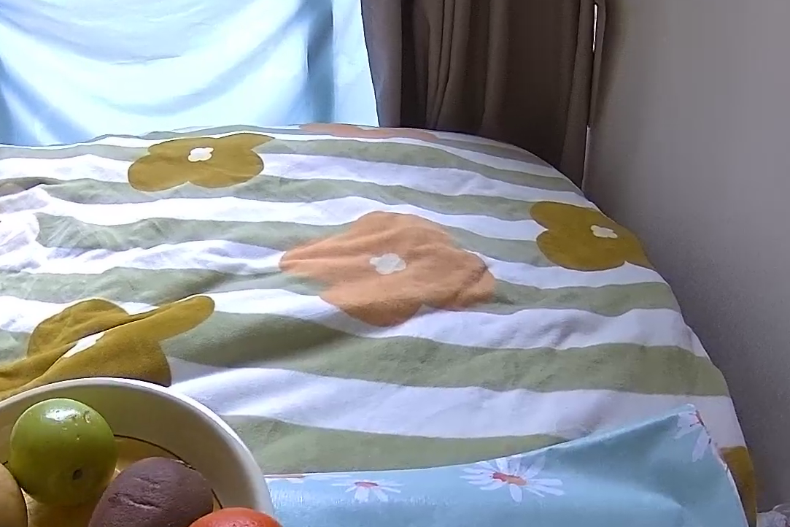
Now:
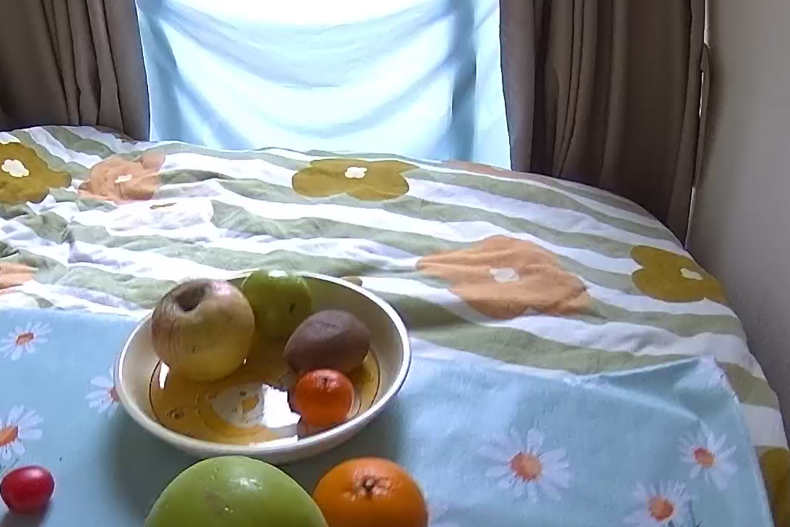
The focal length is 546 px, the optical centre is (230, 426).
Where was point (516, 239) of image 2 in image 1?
[396, 214]
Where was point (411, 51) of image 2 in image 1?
[260, 7]
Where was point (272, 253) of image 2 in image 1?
[107, 272]
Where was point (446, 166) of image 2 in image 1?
[305, 132]
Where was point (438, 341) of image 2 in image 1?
[317, 370]
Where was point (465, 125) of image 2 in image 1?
[324, 82]
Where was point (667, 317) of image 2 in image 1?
[587, 293]
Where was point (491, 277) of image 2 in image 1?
[372, 269]
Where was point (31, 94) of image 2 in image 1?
out of view
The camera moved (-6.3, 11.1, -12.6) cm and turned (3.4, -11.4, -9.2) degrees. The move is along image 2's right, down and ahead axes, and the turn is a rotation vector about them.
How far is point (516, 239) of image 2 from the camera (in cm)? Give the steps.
Match in image 1: (396, 214)
Lens distortion: too large to triangulate
Depth by eye ≈ 83.7 cm
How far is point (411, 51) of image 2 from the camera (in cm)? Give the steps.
Match in image 1: (260, 7)
Lens distortion: too large to triangulate
Depth by eye ≈ 120.7 cm
